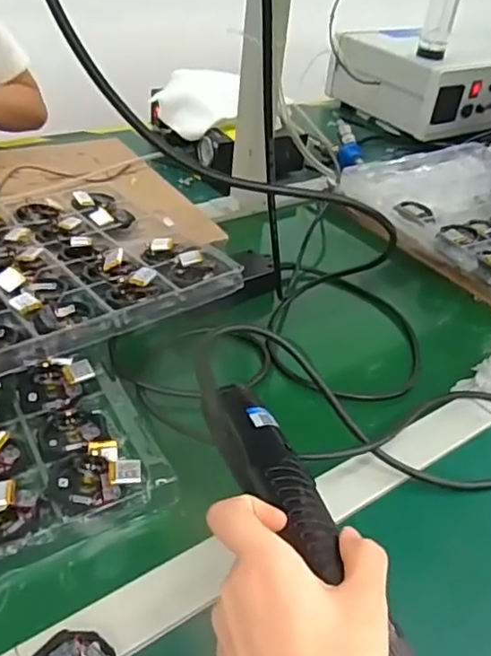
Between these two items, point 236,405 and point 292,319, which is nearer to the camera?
point 236,405

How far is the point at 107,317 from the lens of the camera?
54.9 centimetres

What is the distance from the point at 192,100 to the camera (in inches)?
35.52

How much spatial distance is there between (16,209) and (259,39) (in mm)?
351

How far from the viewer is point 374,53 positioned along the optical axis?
109.6 centimetres

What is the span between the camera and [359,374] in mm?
592

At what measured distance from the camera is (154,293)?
0.576 metres

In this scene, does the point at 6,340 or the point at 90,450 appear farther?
the point at 6,340

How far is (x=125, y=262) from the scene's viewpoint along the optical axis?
2.068ft

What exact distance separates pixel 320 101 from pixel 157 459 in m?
1.018

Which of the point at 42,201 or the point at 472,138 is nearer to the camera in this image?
the point at 42,201

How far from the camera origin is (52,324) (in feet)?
1.779

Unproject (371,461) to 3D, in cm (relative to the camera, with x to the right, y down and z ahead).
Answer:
(10.3, 10.9, 47.7)

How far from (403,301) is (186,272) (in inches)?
13.52

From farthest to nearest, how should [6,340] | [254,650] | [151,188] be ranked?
1. [151,188]
2. [6,340]
3. [254,650]

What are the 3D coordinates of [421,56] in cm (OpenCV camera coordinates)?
(31.8, -48.9, 108.4)

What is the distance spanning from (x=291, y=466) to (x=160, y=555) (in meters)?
0.139

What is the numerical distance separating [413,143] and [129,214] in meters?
0.591

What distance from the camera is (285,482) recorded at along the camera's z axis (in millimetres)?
331

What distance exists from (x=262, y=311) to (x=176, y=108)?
0.442 meters

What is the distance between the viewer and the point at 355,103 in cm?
118.7

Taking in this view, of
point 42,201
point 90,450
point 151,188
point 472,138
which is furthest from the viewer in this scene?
point 472,138

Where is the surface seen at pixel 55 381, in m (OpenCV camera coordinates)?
(-0.166, 0.047, 0.515)
